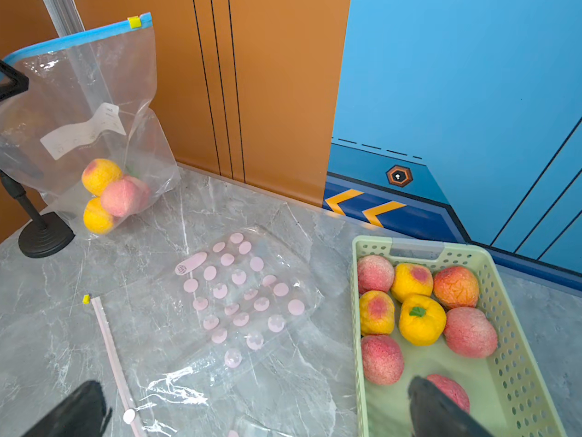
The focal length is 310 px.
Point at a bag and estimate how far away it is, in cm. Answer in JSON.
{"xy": [73, 137], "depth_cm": 44.2}
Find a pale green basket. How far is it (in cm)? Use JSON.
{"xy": [503, 383], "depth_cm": 41.9}
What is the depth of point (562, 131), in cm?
42.3
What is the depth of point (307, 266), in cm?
58.2
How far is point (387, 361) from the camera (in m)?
0.411
